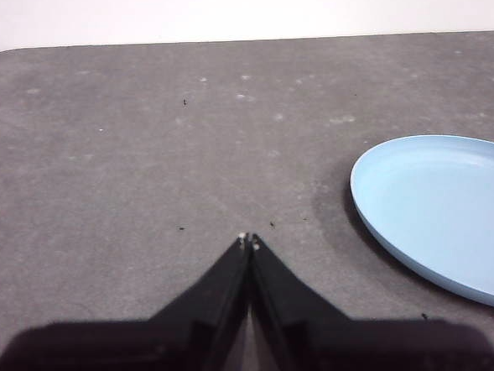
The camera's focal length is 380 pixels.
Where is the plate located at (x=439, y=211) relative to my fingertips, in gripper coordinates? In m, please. 0.16 m right, 0.07 m down and 0.17 m forward.
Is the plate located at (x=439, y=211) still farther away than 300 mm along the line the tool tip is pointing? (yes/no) No.
